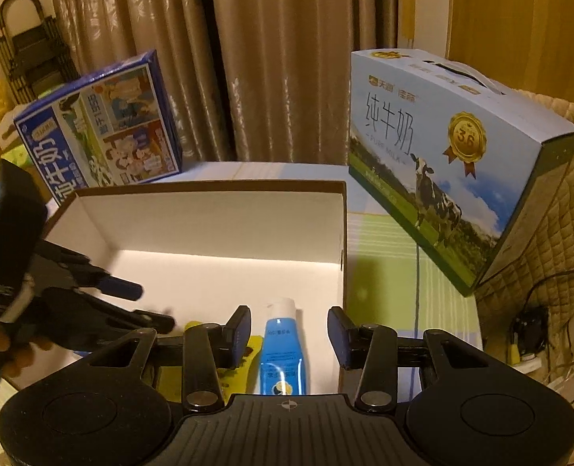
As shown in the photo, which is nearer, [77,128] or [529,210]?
[529,210]

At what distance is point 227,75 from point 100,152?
3.264ft

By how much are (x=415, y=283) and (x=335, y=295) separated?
96mm

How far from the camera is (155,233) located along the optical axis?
34.9cm

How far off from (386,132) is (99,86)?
0.429 metres

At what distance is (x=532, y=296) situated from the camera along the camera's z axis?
46.8 cm

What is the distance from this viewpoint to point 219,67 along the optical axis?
1.238 metres

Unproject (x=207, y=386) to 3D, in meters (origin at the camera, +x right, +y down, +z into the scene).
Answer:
(-0.019, 0.036, 0.061)

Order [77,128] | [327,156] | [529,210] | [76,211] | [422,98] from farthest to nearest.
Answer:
[327,156] > [77,128] > [76,211] > [422,98] > [529,210]

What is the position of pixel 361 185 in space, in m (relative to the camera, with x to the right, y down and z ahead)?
(0.115, -0.073, 0.442)

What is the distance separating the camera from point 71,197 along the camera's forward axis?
310 millimetres

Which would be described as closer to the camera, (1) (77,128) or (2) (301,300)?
(2) (301,300)

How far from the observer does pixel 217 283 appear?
0.339m

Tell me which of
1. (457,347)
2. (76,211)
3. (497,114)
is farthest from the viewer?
(76,211)

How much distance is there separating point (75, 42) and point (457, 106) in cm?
203.7

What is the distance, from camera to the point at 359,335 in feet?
0.319

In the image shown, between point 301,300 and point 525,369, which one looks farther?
point 525,369

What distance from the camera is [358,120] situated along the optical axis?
38.6 cm

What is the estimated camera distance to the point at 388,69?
0.932 ft

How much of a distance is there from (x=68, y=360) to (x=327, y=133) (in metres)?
1.349

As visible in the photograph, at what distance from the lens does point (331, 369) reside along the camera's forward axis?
0.844ft

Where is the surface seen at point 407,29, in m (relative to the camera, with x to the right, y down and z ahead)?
(0.302, -0.516, 0.575)

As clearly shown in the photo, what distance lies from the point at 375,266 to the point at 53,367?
1.383 feet
